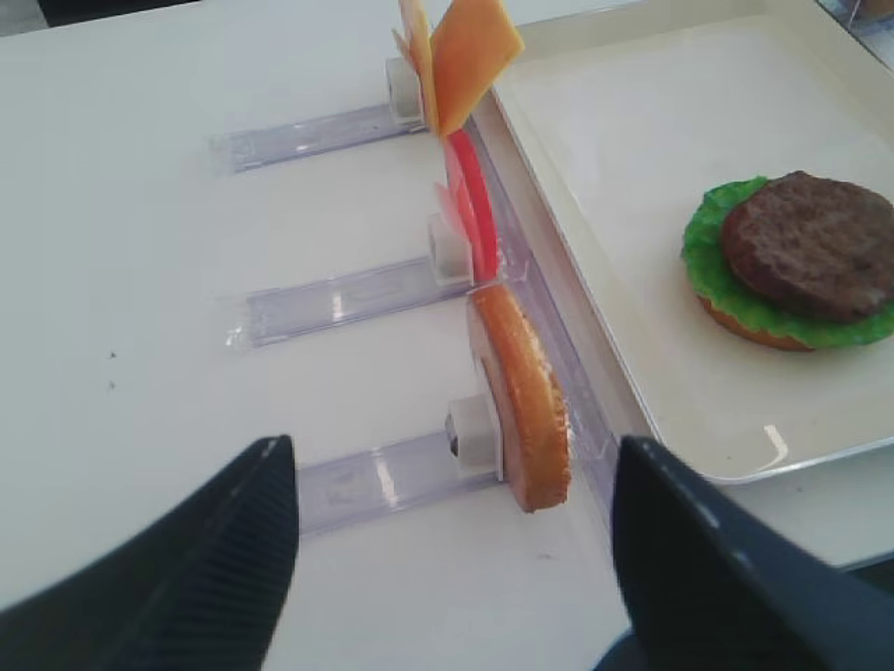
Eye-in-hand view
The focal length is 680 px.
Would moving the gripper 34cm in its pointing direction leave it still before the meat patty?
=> No
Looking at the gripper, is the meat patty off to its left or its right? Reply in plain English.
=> Should be right.
